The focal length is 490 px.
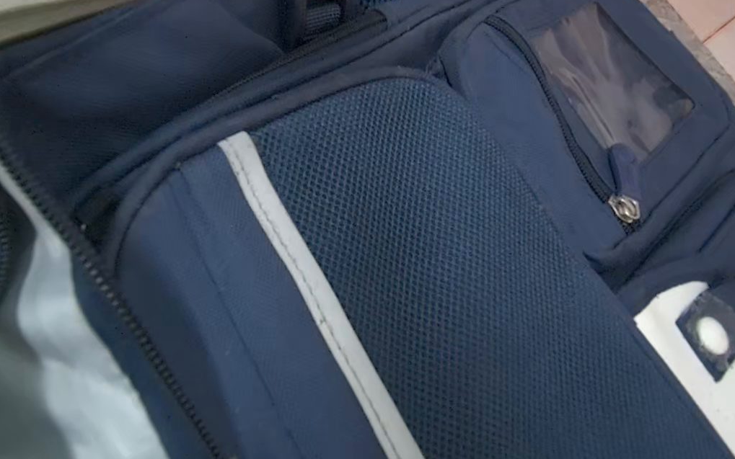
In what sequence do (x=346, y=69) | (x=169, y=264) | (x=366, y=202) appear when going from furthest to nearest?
1. (x=346, y=69)
2. (x=366, y=202)
3. (x=169, y=264)

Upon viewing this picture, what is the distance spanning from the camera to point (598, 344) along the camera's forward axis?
0.158 m

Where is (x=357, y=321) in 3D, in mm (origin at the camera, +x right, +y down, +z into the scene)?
(-4, 23, 129)

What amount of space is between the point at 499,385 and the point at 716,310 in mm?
121

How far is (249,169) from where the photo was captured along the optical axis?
0.133 m

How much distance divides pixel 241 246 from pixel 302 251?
0.016 metres

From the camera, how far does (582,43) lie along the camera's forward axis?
0.864 ft

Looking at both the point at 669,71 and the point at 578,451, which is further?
the point at 669,71

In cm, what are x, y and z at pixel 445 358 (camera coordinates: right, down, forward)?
(2.0, 3.2, 13.4)

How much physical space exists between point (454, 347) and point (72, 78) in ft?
0.391

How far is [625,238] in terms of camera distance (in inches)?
8.71

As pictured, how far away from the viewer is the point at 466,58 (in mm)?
207

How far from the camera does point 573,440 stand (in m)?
0.139

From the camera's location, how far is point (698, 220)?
23.8cm

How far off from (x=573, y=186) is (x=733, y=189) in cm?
9.4

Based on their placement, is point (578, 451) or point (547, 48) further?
point (547, 48)

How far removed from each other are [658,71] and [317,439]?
0.274 m

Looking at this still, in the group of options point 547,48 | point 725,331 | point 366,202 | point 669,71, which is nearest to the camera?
point 366,202

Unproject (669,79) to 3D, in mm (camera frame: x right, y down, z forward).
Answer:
(163, -78, 287)

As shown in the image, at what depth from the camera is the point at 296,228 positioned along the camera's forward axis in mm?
132

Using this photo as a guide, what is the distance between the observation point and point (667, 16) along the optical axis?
462 mm

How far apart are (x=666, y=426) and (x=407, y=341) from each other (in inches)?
3.30
